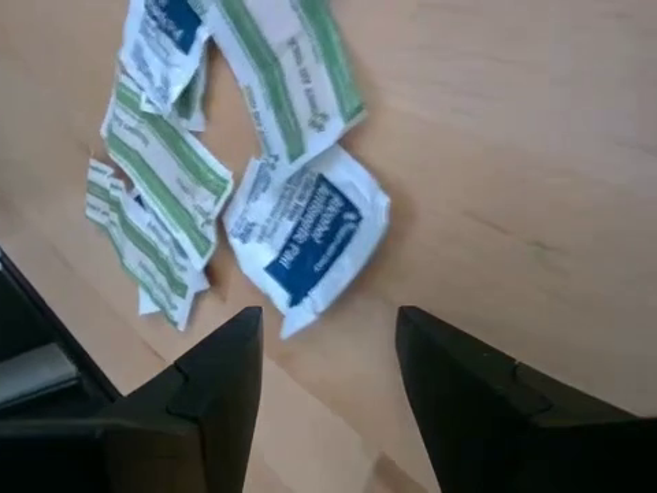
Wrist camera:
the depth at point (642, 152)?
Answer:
7.8 centimetres.
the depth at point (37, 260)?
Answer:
28.8 centimetres.
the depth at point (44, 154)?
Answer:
23.9 centimetres.
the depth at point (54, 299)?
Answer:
28.2 centimetres.
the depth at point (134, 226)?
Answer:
18.4 centimetres.
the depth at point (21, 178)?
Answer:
27.3 centimetres.
